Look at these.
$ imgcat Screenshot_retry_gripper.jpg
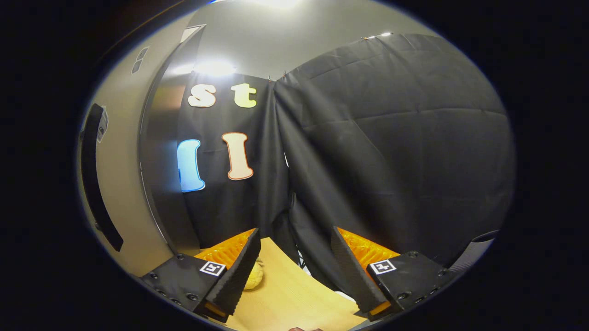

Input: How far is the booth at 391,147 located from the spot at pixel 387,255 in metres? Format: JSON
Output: {"estimate_m": 0.533}
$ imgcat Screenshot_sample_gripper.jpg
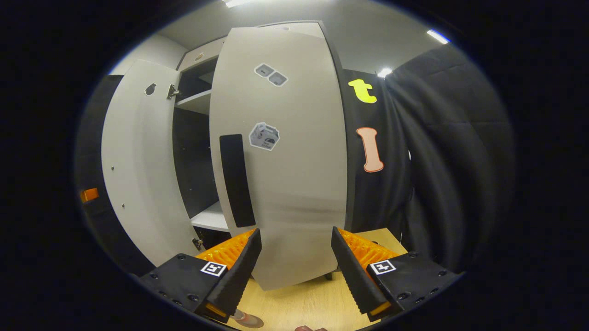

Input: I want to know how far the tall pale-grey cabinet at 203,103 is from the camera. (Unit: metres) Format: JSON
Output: {"estimate_m": 0.368}
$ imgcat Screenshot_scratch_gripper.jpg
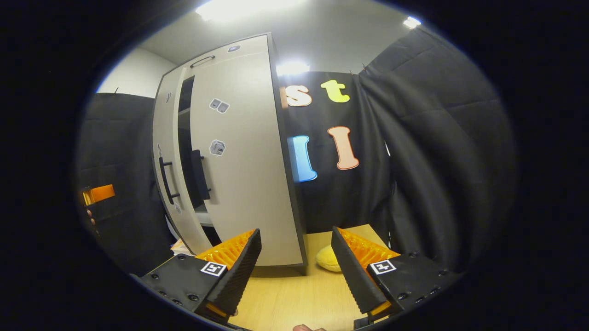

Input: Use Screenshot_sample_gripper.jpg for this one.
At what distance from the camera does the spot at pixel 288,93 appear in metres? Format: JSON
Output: {"estimate_m": 0.248}
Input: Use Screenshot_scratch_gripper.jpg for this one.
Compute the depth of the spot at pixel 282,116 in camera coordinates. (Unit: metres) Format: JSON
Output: {"estimate_m": 0.342}
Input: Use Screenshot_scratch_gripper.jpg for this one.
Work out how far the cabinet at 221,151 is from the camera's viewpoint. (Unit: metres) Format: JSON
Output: {"estimate_m": 0.336}
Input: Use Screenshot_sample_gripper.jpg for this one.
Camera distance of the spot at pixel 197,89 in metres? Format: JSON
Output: {"estimate_m": 0.404}
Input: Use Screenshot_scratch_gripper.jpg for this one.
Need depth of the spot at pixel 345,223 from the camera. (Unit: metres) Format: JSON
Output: {"estimate_m": 0.889}
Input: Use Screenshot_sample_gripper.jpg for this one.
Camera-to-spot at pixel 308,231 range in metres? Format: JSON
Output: {"estimate_m": 0.310}
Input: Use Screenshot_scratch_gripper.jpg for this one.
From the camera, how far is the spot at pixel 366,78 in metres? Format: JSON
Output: {"estimate_m": 0.838}
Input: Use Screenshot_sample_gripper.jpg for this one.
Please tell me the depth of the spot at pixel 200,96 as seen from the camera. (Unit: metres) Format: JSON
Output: {"estimate_m": 0.314}
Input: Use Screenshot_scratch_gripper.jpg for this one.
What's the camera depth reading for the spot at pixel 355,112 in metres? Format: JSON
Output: {"estimate_m": 0.919}
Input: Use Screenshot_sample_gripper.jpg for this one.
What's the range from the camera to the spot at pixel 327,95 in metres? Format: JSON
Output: {"estimate_m": 0.263}
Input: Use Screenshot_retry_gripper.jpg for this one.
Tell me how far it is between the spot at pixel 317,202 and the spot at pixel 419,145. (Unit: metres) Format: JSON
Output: {"estimate_m": 0.561}
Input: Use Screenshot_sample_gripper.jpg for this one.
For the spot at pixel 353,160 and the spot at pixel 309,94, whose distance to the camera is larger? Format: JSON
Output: {"estimate": "spot at pixel 353,160"}
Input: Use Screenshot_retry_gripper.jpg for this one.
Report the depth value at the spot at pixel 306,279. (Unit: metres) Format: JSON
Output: {"estimate_m": 0.409}
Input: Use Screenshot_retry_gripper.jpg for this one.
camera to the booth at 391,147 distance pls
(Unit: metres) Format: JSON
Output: {"estimate_m": 0.480}
